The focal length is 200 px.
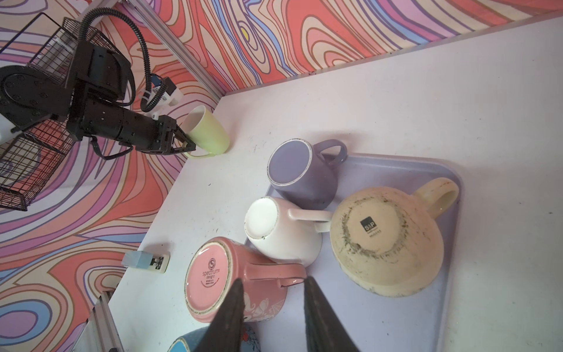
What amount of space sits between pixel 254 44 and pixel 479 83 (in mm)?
480

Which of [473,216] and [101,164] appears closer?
[473,216]

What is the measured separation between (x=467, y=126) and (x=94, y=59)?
54.1 cm

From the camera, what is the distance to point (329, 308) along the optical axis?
71 millimetres

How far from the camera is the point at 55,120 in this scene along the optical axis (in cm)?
27.7

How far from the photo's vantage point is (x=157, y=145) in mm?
371

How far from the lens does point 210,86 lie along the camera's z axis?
2.467ft

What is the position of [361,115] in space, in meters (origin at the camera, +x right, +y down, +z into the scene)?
(0.165, -0.102, 0.356)

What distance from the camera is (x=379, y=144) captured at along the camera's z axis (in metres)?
0.31

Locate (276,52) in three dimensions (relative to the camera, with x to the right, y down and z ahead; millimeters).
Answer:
(16, -311, 531)

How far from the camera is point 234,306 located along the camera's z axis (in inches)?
2.93

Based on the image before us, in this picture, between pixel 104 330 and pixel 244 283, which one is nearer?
pixel 244 283

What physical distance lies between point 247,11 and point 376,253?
548 millimetres

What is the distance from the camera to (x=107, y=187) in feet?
1.89

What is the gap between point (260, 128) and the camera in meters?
0.51

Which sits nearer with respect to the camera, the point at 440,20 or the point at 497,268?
the point at 497,268

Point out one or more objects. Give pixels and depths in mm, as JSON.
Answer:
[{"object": "cream mug", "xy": [387, 241], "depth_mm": 168}, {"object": "pink mug", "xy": [210, 283], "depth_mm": 226}]

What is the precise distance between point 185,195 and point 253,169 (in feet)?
0.81
